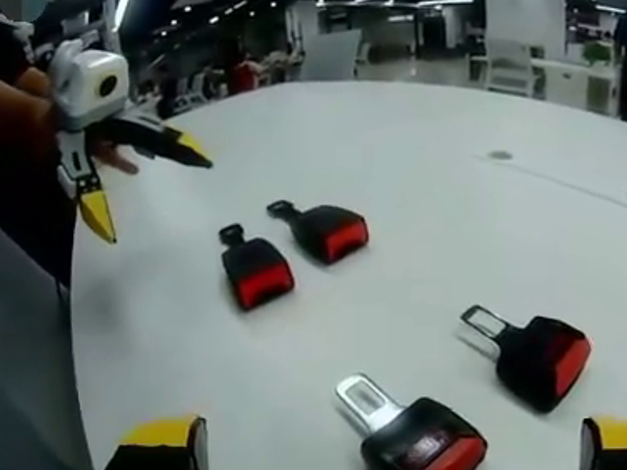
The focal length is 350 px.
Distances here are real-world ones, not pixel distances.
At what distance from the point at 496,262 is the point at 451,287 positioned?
2.15 inches

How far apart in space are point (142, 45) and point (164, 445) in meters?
6.557

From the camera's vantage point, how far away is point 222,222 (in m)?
0.448

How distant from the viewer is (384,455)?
13.7 cm

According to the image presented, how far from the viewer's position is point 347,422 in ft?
0.603

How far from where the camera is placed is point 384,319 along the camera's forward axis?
9.83 inches

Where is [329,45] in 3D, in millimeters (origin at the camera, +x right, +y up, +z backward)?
(41, 983, -1647)

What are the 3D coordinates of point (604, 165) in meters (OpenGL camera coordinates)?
(0.462, 0.129, -0.422)

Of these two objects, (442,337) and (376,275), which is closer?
(442,337)

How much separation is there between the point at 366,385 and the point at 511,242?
20.4 cm

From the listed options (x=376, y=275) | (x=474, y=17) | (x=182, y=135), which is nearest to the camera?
(x=376, y=275)

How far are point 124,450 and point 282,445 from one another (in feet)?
0.450

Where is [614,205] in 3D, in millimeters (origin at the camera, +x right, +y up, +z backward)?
(366, 48, -318)

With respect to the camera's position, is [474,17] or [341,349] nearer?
[341,349]

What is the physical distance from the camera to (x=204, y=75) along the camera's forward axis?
14.327ft

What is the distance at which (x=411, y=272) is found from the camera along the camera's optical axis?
28.9 centimetres

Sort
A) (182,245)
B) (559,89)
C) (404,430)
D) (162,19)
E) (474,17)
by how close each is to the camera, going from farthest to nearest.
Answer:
(162,19), (474,17), (559,89), (182,245), (404,430)

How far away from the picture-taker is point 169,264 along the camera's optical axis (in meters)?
0.386

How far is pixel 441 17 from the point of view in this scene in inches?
180.18

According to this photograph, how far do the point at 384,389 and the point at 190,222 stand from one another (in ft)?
1.209

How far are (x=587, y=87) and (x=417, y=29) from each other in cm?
352.3

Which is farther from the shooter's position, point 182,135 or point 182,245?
point 182,245

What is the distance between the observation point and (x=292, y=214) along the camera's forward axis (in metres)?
0.409
